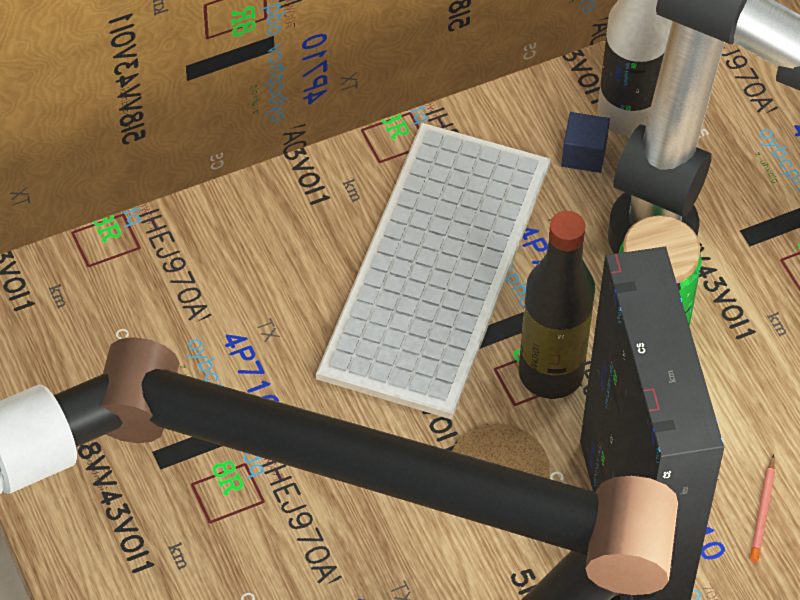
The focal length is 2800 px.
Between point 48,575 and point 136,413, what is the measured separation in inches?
8.68

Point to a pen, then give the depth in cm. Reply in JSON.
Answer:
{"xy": [763, 512], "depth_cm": 246.6}

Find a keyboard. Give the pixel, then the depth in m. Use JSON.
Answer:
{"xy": [434, 271], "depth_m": 2.592}

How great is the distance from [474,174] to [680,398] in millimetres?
526

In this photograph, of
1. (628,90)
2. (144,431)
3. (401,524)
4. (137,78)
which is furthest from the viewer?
(137,78)

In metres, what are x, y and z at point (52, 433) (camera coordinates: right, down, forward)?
(-0.281, 0.108, 2.265)

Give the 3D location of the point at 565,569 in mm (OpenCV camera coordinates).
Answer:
(124, 202, 2102)

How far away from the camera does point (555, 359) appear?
2481 mm

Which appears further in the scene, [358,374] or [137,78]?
[137,78]

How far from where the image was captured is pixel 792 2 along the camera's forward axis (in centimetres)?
279.8

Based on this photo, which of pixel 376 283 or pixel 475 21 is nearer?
pixel 376 283

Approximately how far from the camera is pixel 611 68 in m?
2.634

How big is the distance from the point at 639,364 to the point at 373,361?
39.5 cm

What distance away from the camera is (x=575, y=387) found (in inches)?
99.88

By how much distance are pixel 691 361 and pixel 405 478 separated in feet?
0.824

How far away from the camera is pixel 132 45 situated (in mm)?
2824

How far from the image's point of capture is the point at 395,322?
100.78 inches

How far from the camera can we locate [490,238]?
2.613 m

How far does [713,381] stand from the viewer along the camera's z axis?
8.366 feet
